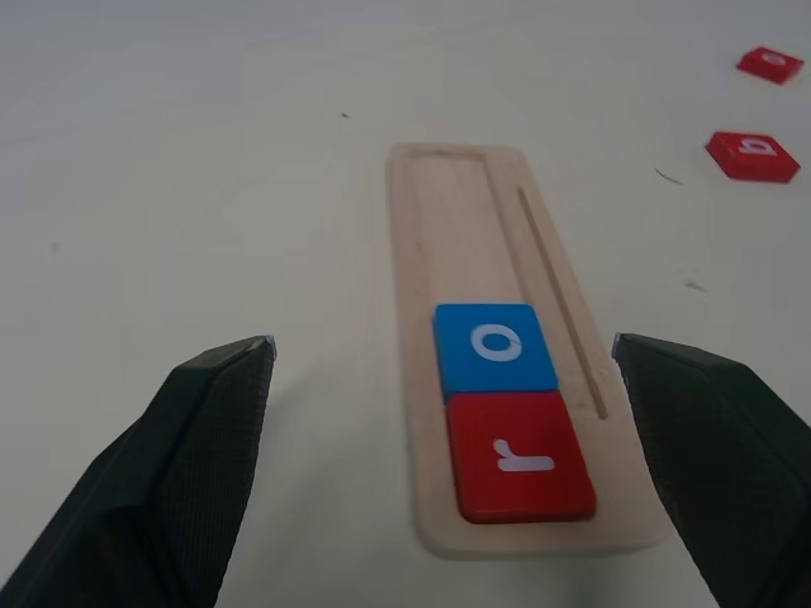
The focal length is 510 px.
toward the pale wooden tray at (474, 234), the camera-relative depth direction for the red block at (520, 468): farther
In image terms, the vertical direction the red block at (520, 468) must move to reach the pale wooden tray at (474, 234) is up.
